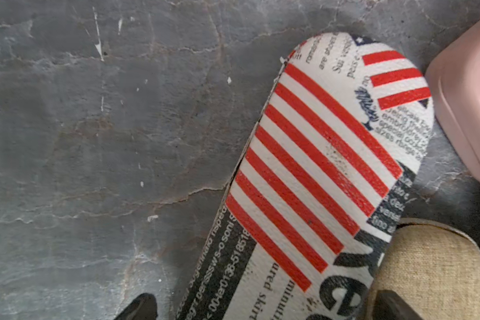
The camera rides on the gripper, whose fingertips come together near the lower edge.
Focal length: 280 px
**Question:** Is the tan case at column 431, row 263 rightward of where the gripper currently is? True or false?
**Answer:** True.

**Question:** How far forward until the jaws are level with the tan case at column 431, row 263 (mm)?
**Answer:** 17

